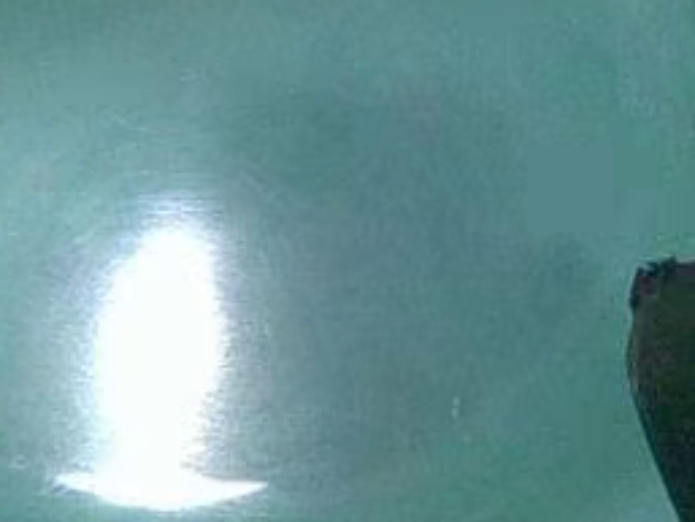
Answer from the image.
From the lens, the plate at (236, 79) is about 18 cm away.
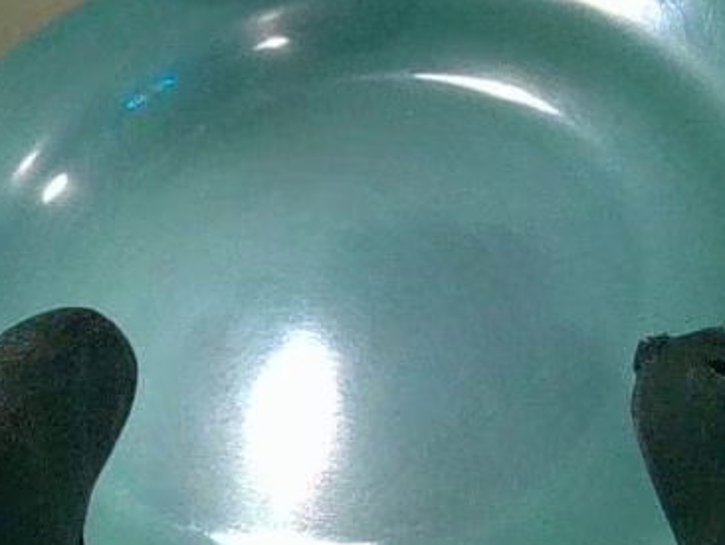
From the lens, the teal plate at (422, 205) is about 19 cm away.
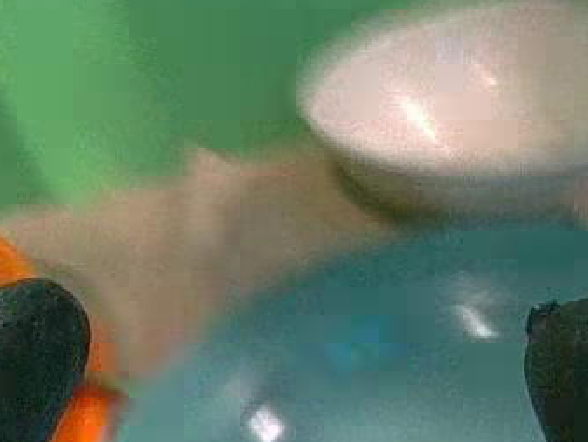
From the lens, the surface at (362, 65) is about 34 cm away.
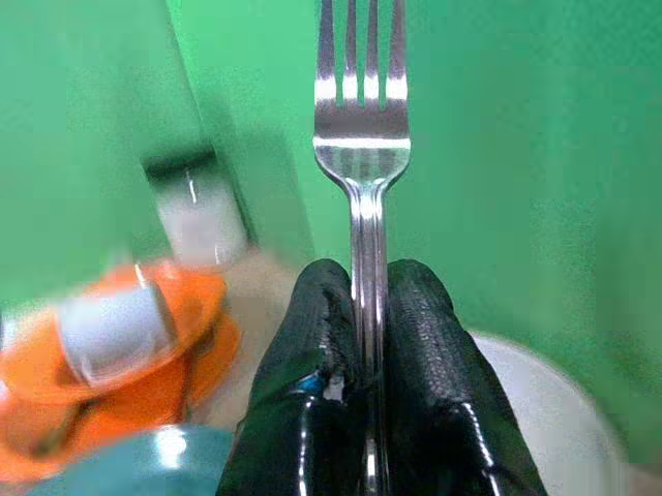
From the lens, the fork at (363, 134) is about 11 cm away.
